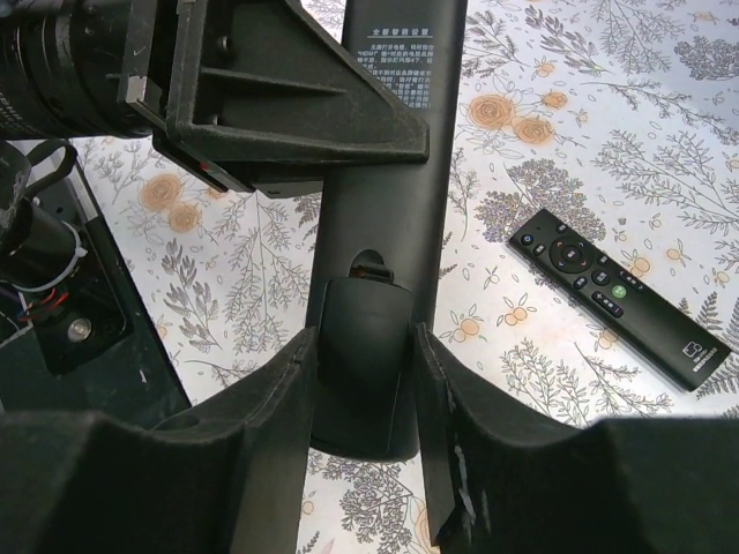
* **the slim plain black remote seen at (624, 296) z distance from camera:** 30 centimetres.
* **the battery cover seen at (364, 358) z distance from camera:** 14 centimetres.
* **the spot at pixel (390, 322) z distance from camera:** 15 centimetres.
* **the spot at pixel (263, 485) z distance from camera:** 7 centimetres.
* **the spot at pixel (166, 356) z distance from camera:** 35 centimetres.
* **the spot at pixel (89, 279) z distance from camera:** 37 centimetres.
